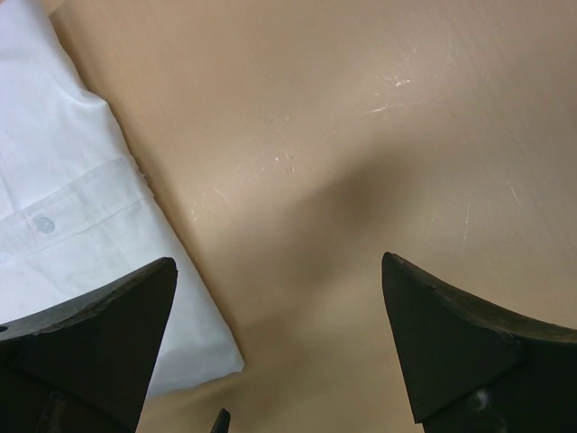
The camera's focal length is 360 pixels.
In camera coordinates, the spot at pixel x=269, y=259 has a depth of 23 cm.
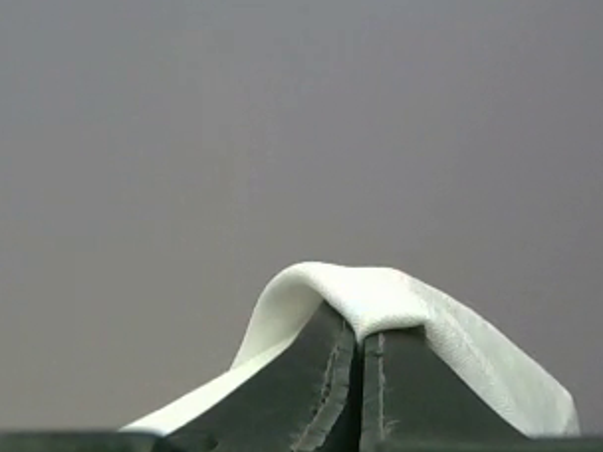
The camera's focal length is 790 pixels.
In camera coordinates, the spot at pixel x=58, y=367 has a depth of 73 cm.
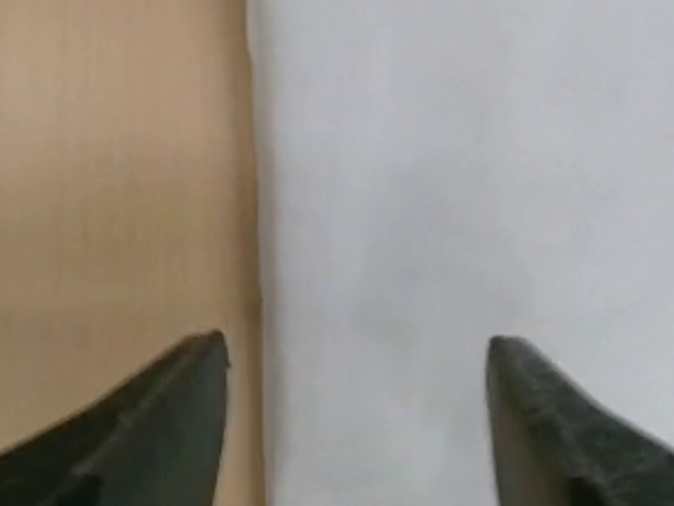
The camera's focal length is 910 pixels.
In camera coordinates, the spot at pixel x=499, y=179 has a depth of 25 cm.
